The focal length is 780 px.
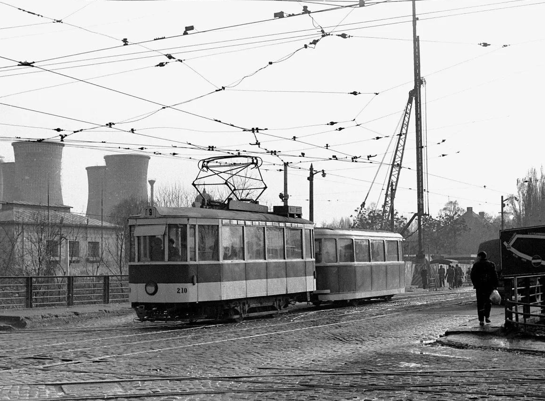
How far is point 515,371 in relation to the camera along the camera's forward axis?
405 inches

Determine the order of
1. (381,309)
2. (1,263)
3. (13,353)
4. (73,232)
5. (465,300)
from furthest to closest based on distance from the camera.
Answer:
(73,232), (1,263), (465,300), (381,309), (13,353)

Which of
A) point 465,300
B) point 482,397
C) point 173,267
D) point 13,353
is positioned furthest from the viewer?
point 465,300

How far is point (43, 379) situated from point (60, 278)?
15927mm

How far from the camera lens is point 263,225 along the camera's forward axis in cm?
2133

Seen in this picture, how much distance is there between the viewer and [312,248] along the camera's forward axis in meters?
24.1

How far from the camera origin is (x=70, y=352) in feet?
42.6

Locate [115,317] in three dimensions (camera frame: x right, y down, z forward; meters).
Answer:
(-4.79, 3.55, 23.61)

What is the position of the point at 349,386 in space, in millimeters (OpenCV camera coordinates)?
(923, 2230, 9302)

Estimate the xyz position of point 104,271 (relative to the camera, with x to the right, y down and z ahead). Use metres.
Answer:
(-13.16, 5.55, 60.94)

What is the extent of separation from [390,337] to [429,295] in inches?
748

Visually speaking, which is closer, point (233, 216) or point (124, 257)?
point (233, 216)

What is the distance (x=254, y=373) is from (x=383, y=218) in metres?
34.4

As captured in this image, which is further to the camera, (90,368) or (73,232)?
(73,232)

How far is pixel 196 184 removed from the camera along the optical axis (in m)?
22.3

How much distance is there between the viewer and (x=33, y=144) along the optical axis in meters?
78.8

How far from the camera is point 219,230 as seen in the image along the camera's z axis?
63.7 feet

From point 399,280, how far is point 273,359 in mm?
19454

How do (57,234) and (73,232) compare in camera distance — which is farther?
(73,232)

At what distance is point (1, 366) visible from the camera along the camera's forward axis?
11.4 meters

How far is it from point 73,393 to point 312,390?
9.09 ft

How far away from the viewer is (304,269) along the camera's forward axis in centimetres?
2342

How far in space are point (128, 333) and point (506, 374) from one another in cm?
949
